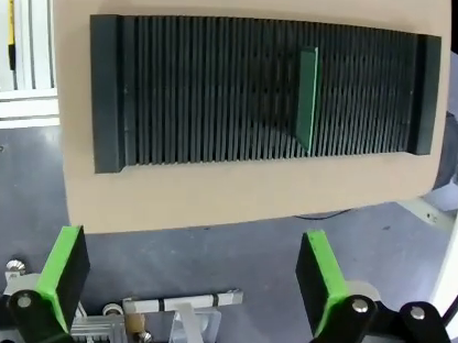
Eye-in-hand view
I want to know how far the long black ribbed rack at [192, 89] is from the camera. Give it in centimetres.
46.1
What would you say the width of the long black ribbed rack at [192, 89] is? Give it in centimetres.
17.4
